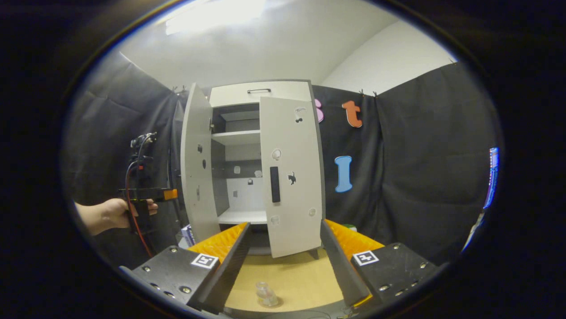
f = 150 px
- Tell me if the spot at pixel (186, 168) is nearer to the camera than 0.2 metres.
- no
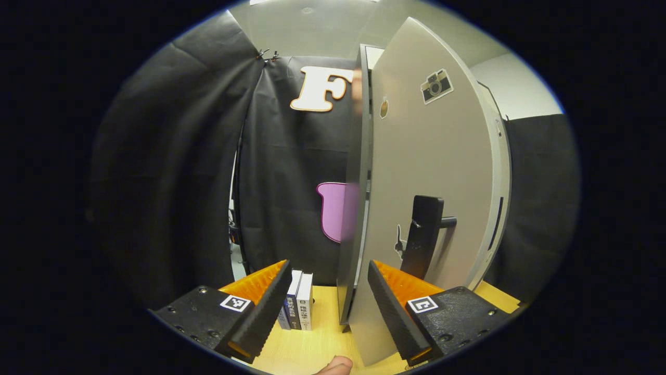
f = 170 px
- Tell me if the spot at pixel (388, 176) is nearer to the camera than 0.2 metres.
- no
